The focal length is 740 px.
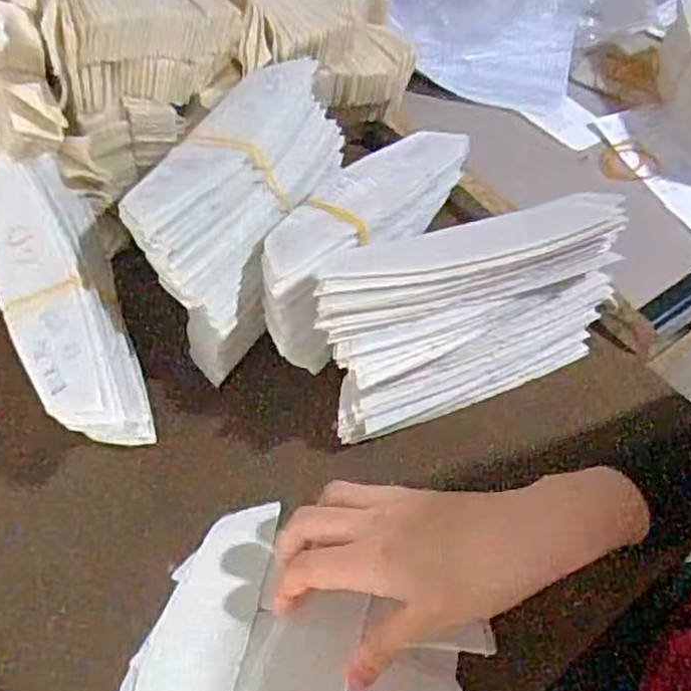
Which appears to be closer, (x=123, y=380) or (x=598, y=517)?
(x=598, y=517)

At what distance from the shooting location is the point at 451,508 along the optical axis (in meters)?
0.37

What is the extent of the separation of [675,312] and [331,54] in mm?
321

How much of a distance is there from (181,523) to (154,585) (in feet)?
0.13

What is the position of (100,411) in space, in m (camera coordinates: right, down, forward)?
(-0.134, 0.037, 0.424)

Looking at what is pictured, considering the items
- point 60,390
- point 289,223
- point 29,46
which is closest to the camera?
point 60,390

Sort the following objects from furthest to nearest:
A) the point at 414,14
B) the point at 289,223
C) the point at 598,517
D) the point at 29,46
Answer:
the point at 414,14
the point at 29,46
the point at 289,223
the point at 598,517

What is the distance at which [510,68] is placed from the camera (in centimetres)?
70.4

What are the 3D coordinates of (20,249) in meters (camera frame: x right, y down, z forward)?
(-0.194, -0.057, 0.469)

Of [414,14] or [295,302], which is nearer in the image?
[295,302]

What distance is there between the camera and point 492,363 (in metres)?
0.47

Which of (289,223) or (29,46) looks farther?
(29,46)

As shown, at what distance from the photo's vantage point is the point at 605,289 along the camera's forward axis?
492mm

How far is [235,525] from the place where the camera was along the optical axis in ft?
1.43

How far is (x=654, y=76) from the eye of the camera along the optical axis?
0.69 m

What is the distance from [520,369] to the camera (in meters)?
0.49

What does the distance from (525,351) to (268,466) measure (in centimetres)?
18.5

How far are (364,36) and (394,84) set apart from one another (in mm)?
43

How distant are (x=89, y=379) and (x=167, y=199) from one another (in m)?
0.11

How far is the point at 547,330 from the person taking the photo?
483 mm

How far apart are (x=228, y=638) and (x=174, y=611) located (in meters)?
0.03

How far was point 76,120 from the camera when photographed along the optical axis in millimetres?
535

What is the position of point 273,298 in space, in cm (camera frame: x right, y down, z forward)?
(-4.3, -2.9, 46.8)
